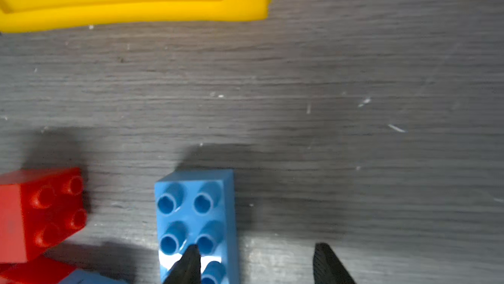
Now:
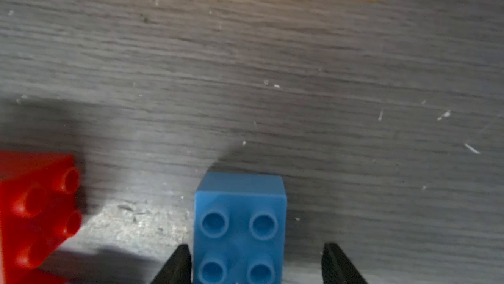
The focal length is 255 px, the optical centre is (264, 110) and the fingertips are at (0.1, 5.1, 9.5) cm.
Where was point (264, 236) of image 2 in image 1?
[203, 213]
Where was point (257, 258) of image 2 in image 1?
[200, 231]
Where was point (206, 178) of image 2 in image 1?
[171, 174]
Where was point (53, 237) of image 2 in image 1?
[63, 227]
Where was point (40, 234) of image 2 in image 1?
[51, 222]
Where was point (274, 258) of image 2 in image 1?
[216, 232]
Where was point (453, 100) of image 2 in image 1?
[370, 88]
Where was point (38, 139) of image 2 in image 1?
[55, 157]
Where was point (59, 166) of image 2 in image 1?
[66, 174]
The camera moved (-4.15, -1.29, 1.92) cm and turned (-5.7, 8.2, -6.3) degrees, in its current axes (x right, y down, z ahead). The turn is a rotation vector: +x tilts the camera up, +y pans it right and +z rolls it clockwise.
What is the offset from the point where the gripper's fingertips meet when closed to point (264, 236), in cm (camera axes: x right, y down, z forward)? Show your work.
Match in image 1: (203, 213)
Lens distortion: small
Without the rotation = (203, 213) rotated by (5.7, -8.2, 6.3) degrees = (156, 179)
Parallax in x = 156 - 264 = -108 px
Pixels from centre = 156 - 264 = -108 px
Depth = (focal length × move right - pixels from centre × move ahead) / parallax = (255 × (-4.15) - (-108) × 1.92) / (-108) = (-1058.25 - (-207.36)) / (-108) = -850.89 / (-108) = 7.9 cm
Right of the camera ≈ 0.0 cm
Down from the camera ≈ 3.6 cm
Offset = (right, down, depth) - fingertips = (0.0, 3.6, 7.9) - (0.1, 5.1, 9.5) = (-0.1, -1.5, -1.6) cm
If I closed now, would that point be between the fingertips? no
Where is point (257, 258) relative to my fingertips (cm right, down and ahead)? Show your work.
Match in image 1: (200, 231)
Lens distortion: small
Without the rotation = (200, 231) rotated by (5.7, -8.2, 6.3) degrees = (151, 197)
Parallax in x = 151 - 257 = -106 px
Pixels from centre = 151 - 264 = -113 px
Depth = (focal length × move right - pixels from centre × move ahead) / parallax = (255 × (-4.15) - (-113) × 1.92) / (-106) = (-1058.25 - (-216.96)) / (-106) = -841.29 / (-106) = 7.9 cm
Right of the camera ≈ -0.2 cm
Down from the camera ≈ 4.3 cm
Offset = (right, down, depth) - fingertips = (-0.2, 4.3, 7.9) - (0.1, 5.1, 9.5) = (-0.3, -0.8, -1.6) cm
If I closed now, would that point be between the fingertips? maybe
